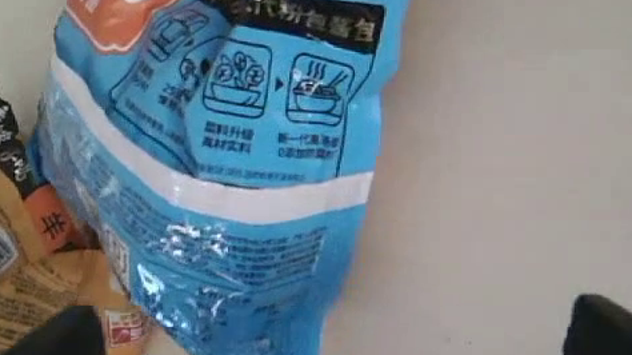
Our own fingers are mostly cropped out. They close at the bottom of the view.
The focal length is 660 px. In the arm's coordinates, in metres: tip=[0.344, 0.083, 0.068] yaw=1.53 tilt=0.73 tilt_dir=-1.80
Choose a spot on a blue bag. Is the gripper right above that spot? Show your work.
Blue bag: at (224, 59)
Where the gripper would land: (504, 249)
Error right in the picture ~ -0.043 m
Error up in the picture ~ 0.048 m
Picture right, in the arm's axes = (cos(yaw), sin(yaw)) = (cos(1.53), sin(1.53)) = (0.041, 0.999)
Picture up, in the arm's axes = (-sin(yaw), cos(yaw)) = (-0.999, 0.041)
Move = error right * picture right + error up * picture up = -0.043 * (0.041, 0.999) + 0.048 * (-0.999, 0.041) = (-0.050, -0.041) m
New position = tip + move = (0.344, 0.083) + (-0.050, -0.041) = (0.294, 0.042) m
Length of the move = sqrt((-0.050)**2 + (-0.041)**2) = 0.065 m
Lined up (within 0.02 m)? 0.065 >= 0.02, so no
